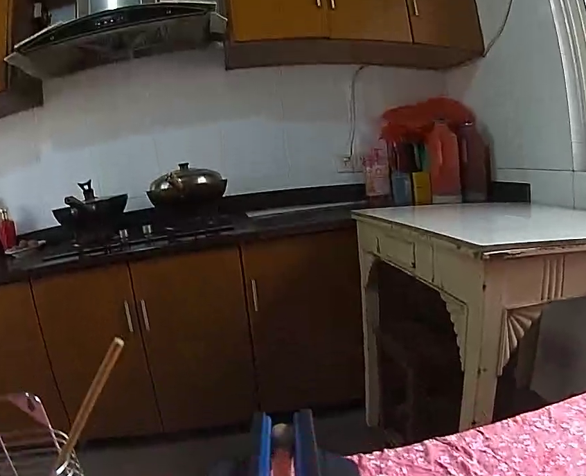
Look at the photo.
the surface at 548,257 distance to camera (metres):
0.69
the surface at 168,434 depth from viewpoint (metres):
1.48
Distance (the surface at 0,390, the surface at 262,332) (metres):
1.06
depth reading for the surface at 0,390 (metres):
1.28
the surface at 262,332 camera range (metres):
1.45
